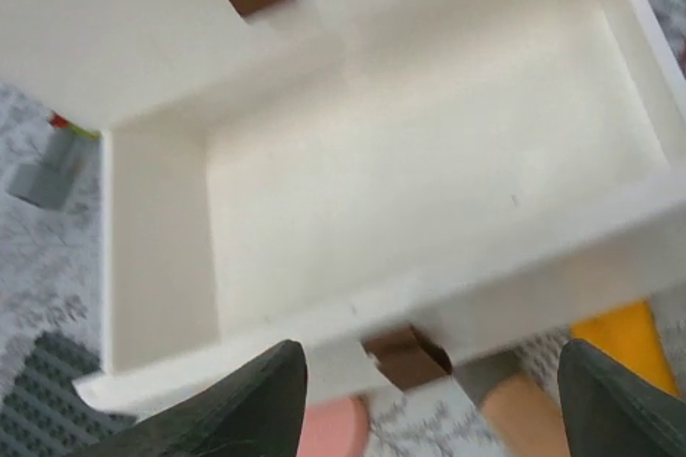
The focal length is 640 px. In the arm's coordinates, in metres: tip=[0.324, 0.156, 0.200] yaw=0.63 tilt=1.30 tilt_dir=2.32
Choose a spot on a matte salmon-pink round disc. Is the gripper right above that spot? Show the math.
Matte salmon-pink round disc: at (331, 437)
Going straight down, the gripper lands at: (588, 452)
Offset right in the picture: about -0.137 m
Offset up in the picture: about 0.012 m
Picture right, in the arm's axes = (cos(yaw), sin(yaw)) = (cos(0.63), sin(0.63)) = (0.808, 0.589)
Picture up, in the arm's axes = (-sin(yaw), cos(yaw)) = (-0.589, 0.808)
Move = offset right * picture right + offset up * picture up = -0.137 * (0.808, 0.589) + 0.012 * (-0.589, 0.808) = (-0.118, -0.071) m
New position = tip + move = (0.324, 0.156) + (-0.118, -0.071) = (0.206, 0.085) m
Length of the move = sqrt((-0.118)^2 + (-0.071)^2) = 0.138 m
Lined up (within 0.02 m)? 0.138 >= 0.02, so no
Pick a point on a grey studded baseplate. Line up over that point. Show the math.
Grey studded baseplate: at (47, 425)
Going straight down, the gripper lands at: (588, 452)
Offset right in the picture: about -0.376 m
Offset up in the picture: about 0.034 m
Picture right, in the arm's axes = (cos(yaw), sin(yaw)) = (cos(0.63), sin(0.63)) = (0.808, 0.589)
Picture up, in the arm's axes = (-sin(yaw), cos(yaw)) = (-0.589, 0.808)
Move = offset right * picture right + offset up * picture up = -0.376 * (0.808, 0.589) + 0.034 * (-0.589, 0.808) = (-0.324, -0.194) m
New position = tip + move = (0.324, 0.156) + (-0.324, -0.194) = (0.000, -0.038) m
Length of the move = sqrt((-0.324)^2 + (-0.194)^2) = 0.378 m
Lined up already (within 0.02 m)? 0.378 >= 0.02, so no
